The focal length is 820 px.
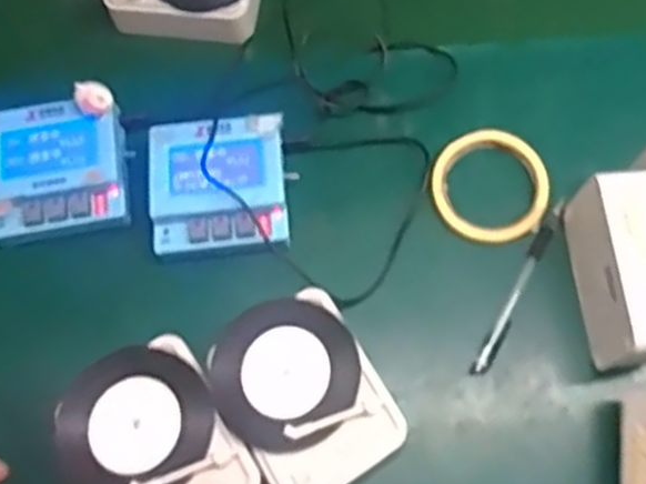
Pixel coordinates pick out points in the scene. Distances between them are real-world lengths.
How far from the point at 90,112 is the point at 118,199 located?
0.070m

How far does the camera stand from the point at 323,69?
28.15 inches

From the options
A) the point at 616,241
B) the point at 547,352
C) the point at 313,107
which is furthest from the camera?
the point at 313,107

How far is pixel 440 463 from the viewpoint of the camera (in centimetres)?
61.2

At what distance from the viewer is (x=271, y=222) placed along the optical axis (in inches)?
24.89

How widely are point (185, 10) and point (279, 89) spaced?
10.6 centimetres

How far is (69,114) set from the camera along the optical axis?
65.6 cm

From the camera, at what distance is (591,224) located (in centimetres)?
63.4

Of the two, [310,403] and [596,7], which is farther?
[596,7]

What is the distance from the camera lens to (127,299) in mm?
968

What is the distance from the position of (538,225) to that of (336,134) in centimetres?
18.2

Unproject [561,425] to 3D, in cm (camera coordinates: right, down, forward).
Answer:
(17.4, 13.2, 60.6)

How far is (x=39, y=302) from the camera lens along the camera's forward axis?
94.7 centimetres

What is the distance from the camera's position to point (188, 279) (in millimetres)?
972

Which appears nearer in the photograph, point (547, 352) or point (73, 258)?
point (547, 352)

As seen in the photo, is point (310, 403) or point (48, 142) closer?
point (310, 403)

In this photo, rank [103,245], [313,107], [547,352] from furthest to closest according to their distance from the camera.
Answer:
[103,245]
[313,107]
[547,352]

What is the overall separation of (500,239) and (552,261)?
0.144ft

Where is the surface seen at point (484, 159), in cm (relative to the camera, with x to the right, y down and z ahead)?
(13.4, -6.9, 66.5)

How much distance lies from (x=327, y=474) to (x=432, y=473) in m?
0.085

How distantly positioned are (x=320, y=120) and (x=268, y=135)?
6.7 cm

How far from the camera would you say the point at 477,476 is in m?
0.607

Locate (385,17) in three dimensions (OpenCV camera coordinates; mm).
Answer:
(57, -206, 727)
